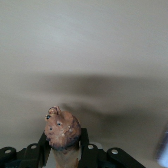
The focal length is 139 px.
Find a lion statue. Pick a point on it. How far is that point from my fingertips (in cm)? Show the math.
Where the fingertips would meet: pixel (65, 136), depth ≈ 16.4 cm
Lion statue: pixel (62, 130), depth ≈ 11.9 cm
Ahead = object depth − fingertip depth = 11.9 − 16.4 = -4.5 cm
Right of the fingertips ≈ 0.0 cm
Down from the fingertips ≈ -2.2 cm
Straight-line distance = √(ahead² + right² + down²) = √((-4.5)² + 0.0² + (-2.2)²) = 5.0 cm
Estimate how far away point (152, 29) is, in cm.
19.0
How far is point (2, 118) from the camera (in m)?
0.225
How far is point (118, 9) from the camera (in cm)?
18.6
